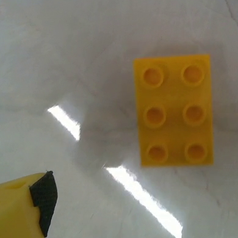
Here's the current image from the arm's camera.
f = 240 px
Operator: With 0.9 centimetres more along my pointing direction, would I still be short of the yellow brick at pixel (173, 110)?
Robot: yes
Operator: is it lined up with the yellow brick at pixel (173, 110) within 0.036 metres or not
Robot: yes
